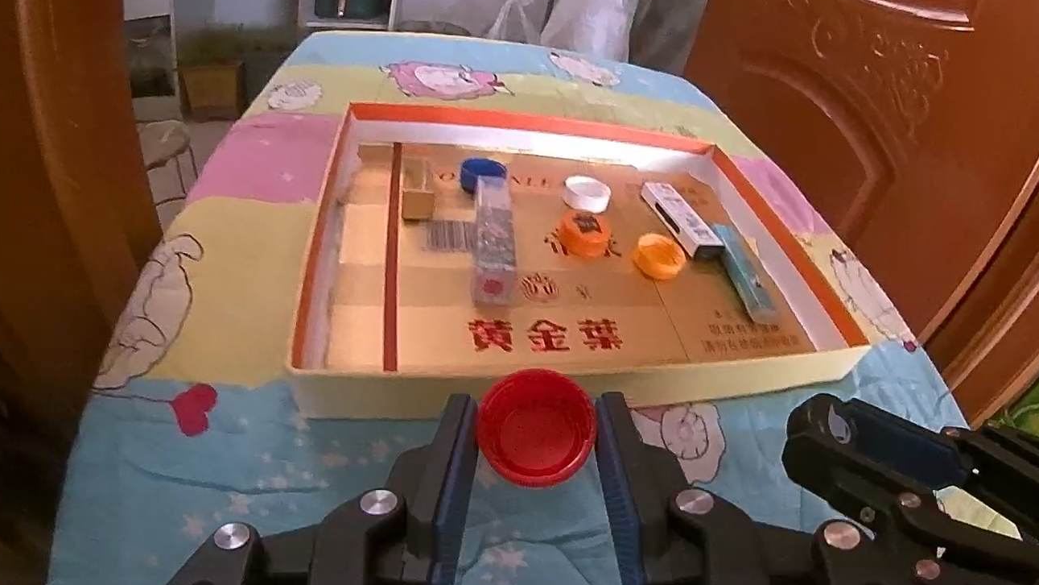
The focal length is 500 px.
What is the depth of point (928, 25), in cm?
46.5
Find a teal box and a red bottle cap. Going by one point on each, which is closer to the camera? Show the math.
Teal box: at (745, 273), depth ≈ 29.7 cm
Red bottle cap: at (538, 426), depth ≈ 12.8 cm
Compare the depths: 12.8 < 29.7
Closer: red bottle cap
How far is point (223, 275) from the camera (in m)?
0.215
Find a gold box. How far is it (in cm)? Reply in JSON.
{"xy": [419, 201], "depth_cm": 26.7}
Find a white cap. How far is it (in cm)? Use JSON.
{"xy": [586, 192], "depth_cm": 32.2}
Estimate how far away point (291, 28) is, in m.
1.528
